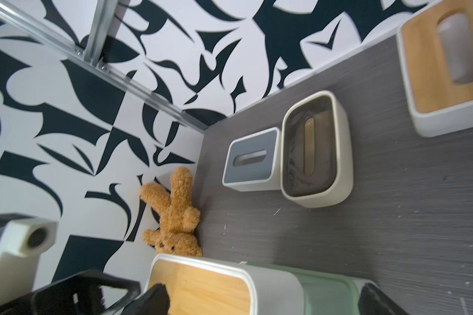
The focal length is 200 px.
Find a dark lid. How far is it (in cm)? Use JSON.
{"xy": [309, 142], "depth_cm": 37.2}
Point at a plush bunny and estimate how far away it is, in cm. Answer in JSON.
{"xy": [173, 239], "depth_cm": 58.6}
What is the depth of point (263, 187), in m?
0.477
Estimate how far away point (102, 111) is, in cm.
63.7
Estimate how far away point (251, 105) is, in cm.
67.5
